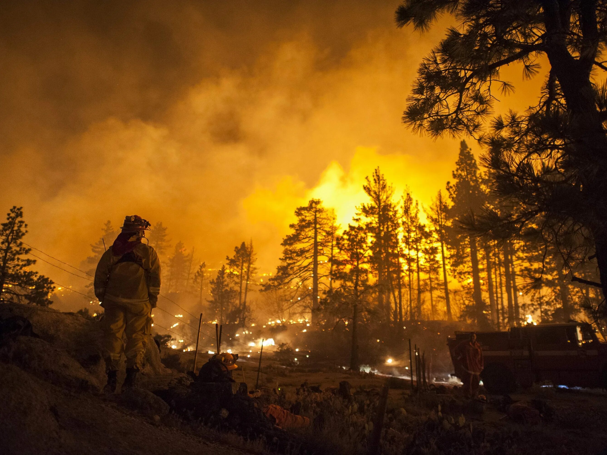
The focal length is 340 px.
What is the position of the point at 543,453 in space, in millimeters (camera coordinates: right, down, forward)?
(3747, 3530, 5236)

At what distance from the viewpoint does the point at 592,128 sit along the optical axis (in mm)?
3732

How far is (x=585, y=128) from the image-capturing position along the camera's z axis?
376 centimetres

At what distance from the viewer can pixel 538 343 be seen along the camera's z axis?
37.3 ft

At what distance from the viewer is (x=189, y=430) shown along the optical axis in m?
4.37

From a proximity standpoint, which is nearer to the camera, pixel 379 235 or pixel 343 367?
pixel 343 367

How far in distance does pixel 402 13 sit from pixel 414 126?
2129 millimetres

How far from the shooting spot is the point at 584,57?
5.11 metres

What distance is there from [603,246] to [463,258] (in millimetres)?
29254

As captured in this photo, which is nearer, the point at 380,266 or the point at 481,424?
the point at 481,424

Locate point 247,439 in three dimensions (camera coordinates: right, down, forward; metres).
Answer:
(-0.76, 2.88, 4.65)

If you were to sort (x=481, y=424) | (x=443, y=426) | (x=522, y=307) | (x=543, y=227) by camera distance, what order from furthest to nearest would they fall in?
(x=522, y=307)
(x=481, y=424)
(x=443, y=426)
(x=543, y=227)

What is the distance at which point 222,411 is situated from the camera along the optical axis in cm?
507

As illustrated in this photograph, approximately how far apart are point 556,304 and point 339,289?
19.2m

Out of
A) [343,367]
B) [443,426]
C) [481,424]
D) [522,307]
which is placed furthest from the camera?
[522,307]

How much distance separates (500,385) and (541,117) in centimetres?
1051

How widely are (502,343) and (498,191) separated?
957cm

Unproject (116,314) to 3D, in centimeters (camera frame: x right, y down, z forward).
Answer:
(-273, 127, 507)

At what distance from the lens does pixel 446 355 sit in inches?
984

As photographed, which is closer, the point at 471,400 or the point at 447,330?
the point at 471,400

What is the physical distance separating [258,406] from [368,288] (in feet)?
53.5

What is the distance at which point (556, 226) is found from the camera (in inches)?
293

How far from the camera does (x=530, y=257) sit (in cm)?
2697
